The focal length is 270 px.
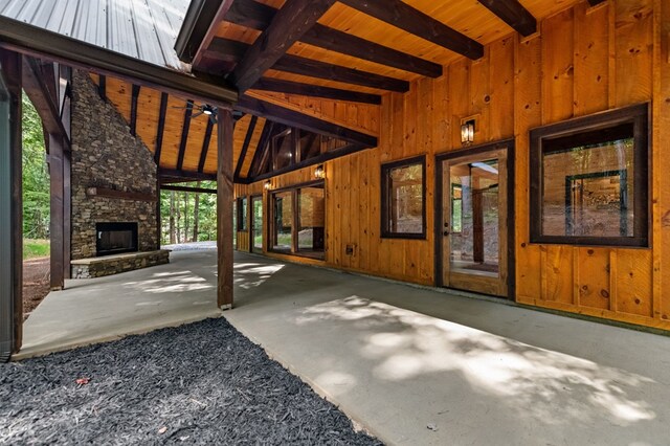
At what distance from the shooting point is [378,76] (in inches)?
172

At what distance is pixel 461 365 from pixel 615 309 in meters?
2.13

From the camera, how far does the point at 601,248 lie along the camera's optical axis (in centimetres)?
288

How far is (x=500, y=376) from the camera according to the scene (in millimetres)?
1838

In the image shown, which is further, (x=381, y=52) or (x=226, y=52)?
(x=381, y=52)

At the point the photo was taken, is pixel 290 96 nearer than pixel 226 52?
No

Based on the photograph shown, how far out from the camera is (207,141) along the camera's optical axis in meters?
8.90

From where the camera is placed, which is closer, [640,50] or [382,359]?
[382,359]

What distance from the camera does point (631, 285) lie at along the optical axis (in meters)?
2.71

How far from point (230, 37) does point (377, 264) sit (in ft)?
13.6

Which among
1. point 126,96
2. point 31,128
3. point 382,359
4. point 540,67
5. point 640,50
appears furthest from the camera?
point 31,128

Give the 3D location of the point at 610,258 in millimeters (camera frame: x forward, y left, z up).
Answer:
(2826, -2887, -367)

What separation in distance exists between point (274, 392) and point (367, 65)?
4154 mm

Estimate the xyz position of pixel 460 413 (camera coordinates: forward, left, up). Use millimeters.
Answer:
(1487, -689, -1047)

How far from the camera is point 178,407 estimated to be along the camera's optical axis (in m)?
1.59

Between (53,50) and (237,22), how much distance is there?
59.6 inches

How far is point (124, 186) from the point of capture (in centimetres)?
720

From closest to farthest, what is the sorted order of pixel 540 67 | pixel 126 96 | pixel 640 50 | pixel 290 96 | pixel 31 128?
pixel 640 50, pixel 540 67, pixel 290 96, pixel 126 96, pixel 31 128

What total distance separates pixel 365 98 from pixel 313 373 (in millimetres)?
4599

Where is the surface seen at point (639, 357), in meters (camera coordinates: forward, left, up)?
(2.10, -2.37, -1.05)

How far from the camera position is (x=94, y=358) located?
2199 mm

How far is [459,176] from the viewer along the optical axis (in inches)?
170

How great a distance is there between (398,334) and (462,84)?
3.69 meters
